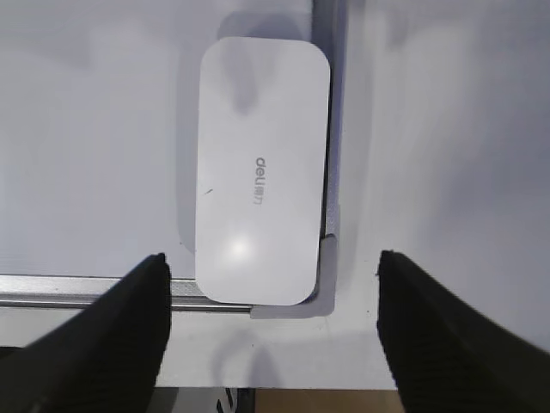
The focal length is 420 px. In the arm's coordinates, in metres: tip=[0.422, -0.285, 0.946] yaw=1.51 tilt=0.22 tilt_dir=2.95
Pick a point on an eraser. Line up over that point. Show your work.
Eraser: pixel (261, 169)
Where the gripper would land: (264, 208)
Offset right in the picture ≈ -0.001 m
Offset up in the picture ≈ 0.019 m
Picture right, in the arm's axes = (cos(yaw), sin(yaw)) = (cos(1.51), sin(1.51)) = (0.061, 0.998)
Picture up, in the arm's axes = (-sin(yaw), cos(yaw)) = (-0.998, 0.061)
Move = offset right × picture right + offset up × picture up = -0.001 × (0.061, 0.998) + 0.019 × (-0.998, 0.061) = (-0.019, 0.000) m
Goal = tip + move = (0.422, -0.285) + (-0.019, 0.000) = (0.403, -0.285) m
Length of the move = √((-0.019)² + 0.000²) = 0.019 m
Lined up before moving (within 0.02 m)? 0.019 < 0.02, so yes
